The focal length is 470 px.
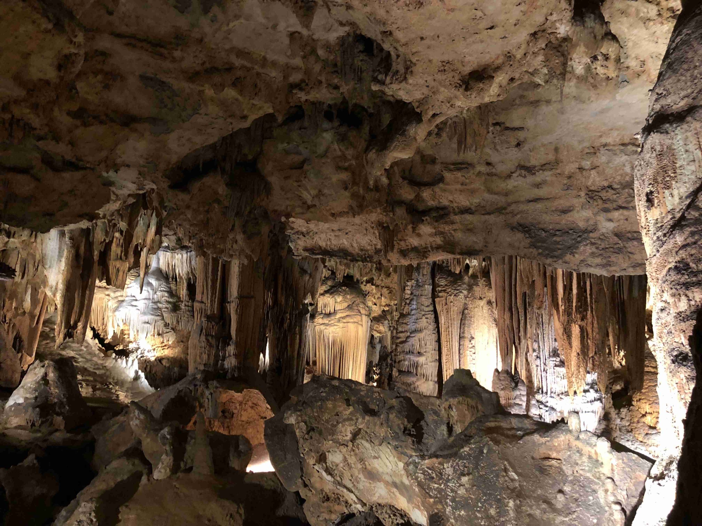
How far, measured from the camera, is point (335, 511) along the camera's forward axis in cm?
372

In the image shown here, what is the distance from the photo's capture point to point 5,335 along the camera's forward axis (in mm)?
8234

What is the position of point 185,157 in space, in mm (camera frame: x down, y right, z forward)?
(-1082, -1687, 4797)

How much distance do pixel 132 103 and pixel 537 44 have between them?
2966 millimetres

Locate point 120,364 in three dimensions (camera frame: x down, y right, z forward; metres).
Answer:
(2.16, -4.89, 9.98)

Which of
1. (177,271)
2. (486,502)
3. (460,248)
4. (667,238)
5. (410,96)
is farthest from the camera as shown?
(177,271)

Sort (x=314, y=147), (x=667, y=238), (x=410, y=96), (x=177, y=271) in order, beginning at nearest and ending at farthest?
(x=667, y=238), (x=410, y=96), (x=314, y=147), (x=177, y=271)

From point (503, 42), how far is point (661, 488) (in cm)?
231

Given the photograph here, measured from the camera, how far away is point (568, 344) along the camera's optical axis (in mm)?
5543

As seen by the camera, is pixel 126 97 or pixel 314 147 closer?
pixel 126 97

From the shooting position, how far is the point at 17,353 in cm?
853

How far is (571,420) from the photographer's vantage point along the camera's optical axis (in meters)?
2.73

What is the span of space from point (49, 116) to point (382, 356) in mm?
6844

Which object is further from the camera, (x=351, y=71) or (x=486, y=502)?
(x=351, y=71)

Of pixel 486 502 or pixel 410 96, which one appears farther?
pixel 410 96

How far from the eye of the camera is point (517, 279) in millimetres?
5801

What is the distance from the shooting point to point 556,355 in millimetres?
5828

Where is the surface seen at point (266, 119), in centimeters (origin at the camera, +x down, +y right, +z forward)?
(-137, -81, 451)

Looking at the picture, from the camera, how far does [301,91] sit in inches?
148

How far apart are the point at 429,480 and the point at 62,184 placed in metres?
3.91

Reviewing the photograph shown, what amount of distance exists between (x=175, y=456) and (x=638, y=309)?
5.45 m

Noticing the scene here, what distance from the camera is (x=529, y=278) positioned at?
18.8 feet

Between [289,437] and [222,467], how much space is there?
0.85m
